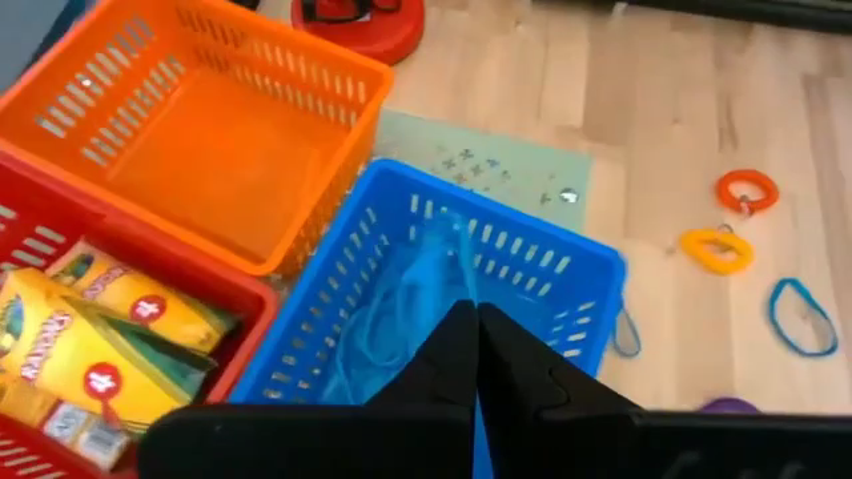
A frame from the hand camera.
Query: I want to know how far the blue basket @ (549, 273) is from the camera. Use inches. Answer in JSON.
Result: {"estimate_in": 7.8}
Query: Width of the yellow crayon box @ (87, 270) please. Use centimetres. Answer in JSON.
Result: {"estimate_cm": 2.0}
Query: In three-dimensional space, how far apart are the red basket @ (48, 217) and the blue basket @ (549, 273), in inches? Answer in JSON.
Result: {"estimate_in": 9.5}
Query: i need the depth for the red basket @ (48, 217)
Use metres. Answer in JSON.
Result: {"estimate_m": 0.206}
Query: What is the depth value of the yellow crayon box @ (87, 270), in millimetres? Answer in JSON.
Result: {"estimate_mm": 198}
